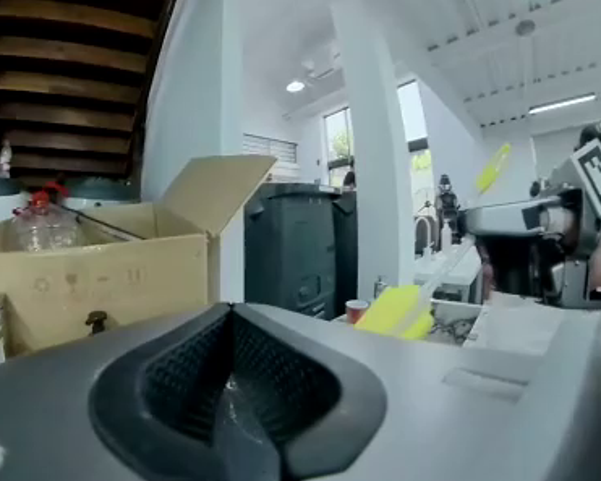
Operator: Tell me the distance between the camera and the spot at pixel column 101, row 159. No need to be exact.
Robot: approximately 1.7 m
Operator: Less than 0.64 m between the lens and the spot at pixel column 109, row 153? Reply YES or NO.
Robot: NO
Operator: What distance separates the spot at pixel column 107, row 130 from the camera? No need to be exact.
Robot: approximately 1.4 m
Operator: What's the depth of the spot at pixel column 109, row 10 in this frame? No need to be exact.
Robot: approximately 0.7 m
Operator: Please tell me the depth of the spot at pixel column 106, row 128 as seen from the camera. No need to be exact.
Robot: approximately 1.4 m
Operator: what is distance of the spot at pixel column 112, row 115 to the camera
No need to be exact.
Robot: approximately 1.4 m
Operator: Camera-to-spot at pixel column 88, row 144 range? No need to be exact.
Robot: approximately 1.4 m
